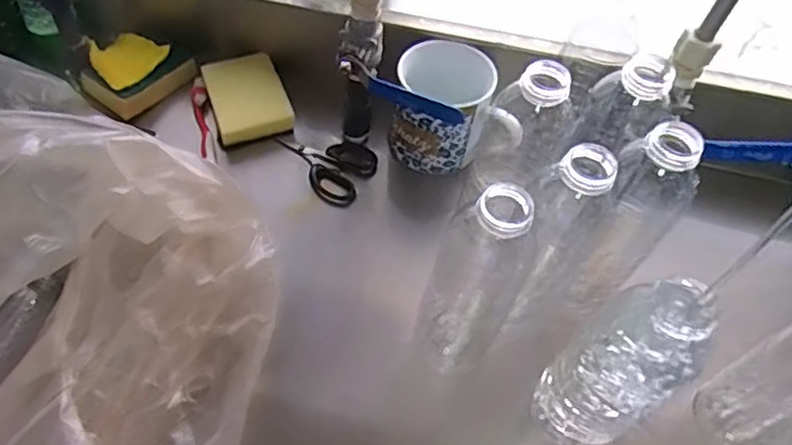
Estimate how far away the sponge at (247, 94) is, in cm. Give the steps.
Opposite edges: (237, 57), (260, 139)
Actual size ≈ 9.1 cm
Size in pixels = √((260 - 237)² + (139 - 57)²) = 85 px
Focal length ≈ 650 px
Distance from the camera = focal length × actual size / size in pixels = 650 × 9.1 / 85 = 69.6 cm
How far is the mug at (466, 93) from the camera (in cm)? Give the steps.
Opposite edges: (388, 133), (522, 133)
Actual size ≈ 12.9 cm
Size in pixels = 522 - 388 = 134 px
Distance from the camera = focal length × actual size / size in pixels = 650 × 12.9 / 134 = 62.6 cm
